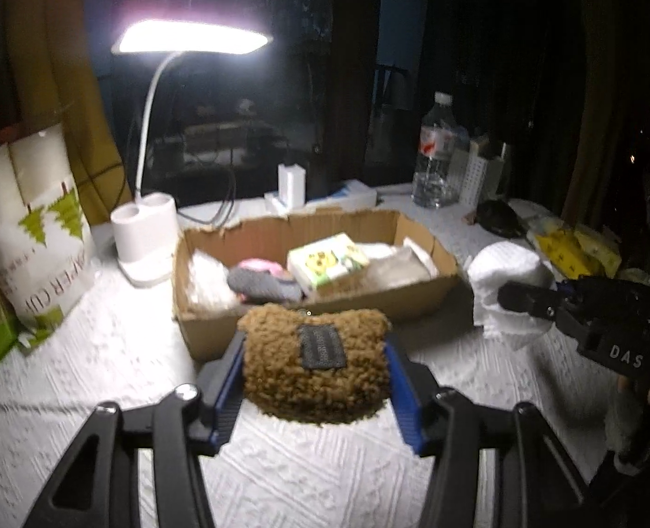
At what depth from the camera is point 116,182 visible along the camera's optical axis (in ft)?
1.170

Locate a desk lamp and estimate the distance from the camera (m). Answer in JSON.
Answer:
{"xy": [148, 232], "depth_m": 0.304}

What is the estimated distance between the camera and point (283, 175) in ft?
1.341

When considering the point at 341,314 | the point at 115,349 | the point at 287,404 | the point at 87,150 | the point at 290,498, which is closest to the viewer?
the point at 287,404

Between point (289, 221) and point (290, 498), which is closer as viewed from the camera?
point (290, 498)

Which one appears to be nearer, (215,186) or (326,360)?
(326,360)

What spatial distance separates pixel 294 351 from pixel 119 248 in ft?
1.052

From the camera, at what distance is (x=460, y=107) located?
2.001ft

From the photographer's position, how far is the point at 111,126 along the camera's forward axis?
31.1 cm

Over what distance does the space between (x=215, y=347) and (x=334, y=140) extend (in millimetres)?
476

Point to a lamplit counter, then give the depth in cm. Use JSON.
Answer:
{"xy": [316, 479], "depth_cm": 15.7}

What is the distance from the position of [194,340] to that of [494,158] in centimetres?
62.2

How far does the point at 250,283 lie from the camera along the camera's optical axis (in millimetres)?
234

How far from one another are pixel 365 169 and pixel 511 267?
0.509m

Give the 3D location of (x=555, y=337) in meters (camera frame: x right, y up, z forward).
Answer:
(0.300, -0.094, 0.270)

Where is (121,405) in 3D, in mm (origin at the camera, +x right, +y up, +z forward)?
(-168, -118, 171)

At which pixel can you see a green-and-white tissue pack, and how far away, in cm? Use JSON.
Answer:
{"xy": [327, 262], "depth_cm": 25.3}

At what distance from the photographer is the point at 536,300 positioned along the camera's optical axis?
0.436 ft

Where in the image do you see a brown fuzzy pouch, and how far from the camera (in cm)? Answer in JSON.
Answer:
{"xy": [314, 367], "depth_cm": 9.2}

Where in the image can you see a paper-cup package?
[31,227]

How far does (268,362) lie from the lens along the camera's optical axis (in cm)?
9.2

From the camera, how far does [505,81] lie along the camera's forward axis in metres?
0.610

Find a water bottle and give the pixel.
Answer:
[437,157]
